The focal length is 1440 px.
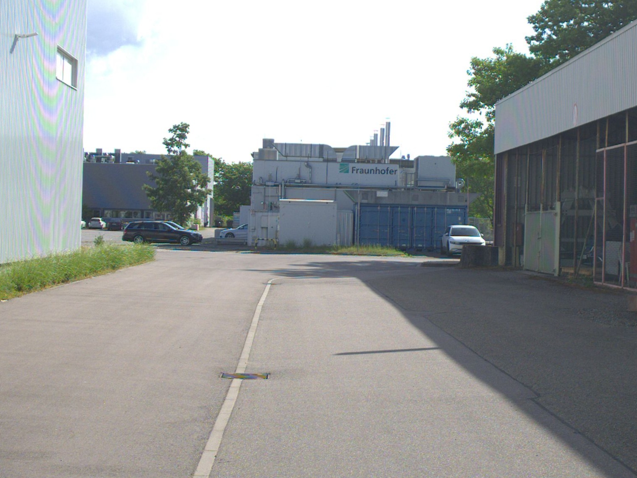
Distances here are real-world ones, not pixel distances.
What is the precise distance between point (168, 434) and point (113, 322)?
1028 cm

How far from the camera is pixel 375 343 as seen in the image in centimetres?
1859

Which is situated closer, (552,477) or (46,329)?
(552,477)

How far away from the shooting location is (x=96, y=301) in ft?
83.7

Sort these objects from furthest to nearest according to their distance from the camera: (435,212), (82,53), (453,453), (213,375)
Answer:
(435,212)
(82,53)
(213,375)
(453,453)

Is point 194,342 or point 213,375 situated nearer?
point 213,375

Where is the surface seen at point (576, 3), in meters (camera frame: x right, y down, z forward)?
(10.17, -9.21, 56.74)

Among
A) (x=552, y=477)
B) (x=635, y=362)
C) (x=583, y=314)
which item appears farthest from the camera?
(x=583, y=314)

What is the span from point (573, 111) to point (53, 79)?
14.8 metres

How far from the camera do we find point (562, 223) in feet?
134

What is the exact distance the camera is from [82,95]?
153 feet

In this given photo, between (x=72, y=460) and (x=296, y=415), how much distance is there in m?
2.98

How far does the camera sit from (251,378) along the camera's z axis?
48.5 ft

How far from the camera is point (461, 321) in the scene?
22.1 meters

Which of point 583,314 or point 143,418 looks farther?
point 583,314

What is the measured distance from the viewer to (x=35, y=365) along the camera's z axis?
48.4 ft

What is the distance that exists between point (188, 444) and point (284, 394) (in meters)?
3.26

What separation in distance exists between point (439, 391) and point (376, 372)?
2.01 metres

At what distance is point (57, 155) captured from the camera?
139ft

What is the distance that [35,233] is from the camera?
3925 centimetres

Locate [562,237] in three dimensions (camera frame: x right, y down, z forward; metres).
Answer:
(6.92, -0.04, 40.85)

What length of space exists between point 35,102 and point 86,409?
2818 centimetres

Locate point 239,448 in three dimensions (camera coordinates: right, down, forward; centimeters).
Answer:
(-55, 144, 1003)
